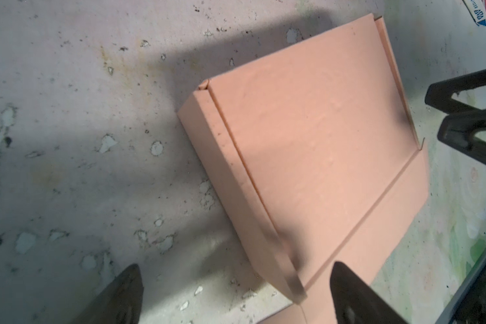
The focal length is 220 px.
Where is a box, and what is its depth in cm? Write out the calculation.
Location: (298, 125)
Endpoints: (274, 53), (367, 282)
Size in pixels = √((367 − 274)² + (282 − 53)²) = 247 px
Physical size ≈ 13.5 cm
Distance from the camera = focal length × physical size ÷ size in pixels = 220 × 13.5 ÷ 247 = 12.0 cm
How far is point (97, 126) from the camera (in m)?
0.11
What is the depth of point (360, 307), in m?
0.07
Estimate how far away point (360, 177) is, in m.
0.13
